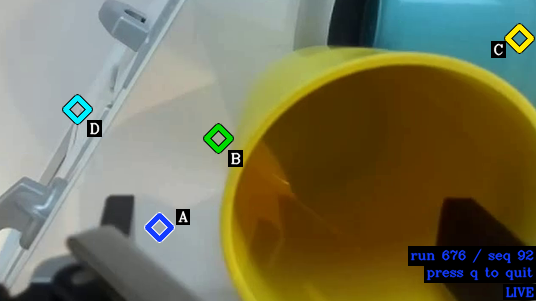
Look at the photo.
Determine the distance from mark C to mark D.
about 48.0 cm
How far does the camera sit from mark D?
about 61.7 cm
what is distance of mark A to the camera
about 22.6 cm
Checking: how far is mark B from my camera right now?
about 22.1 cm
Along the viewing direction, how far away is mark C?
about 22.7 cm
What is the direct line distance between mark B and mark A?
about 4.0 cm
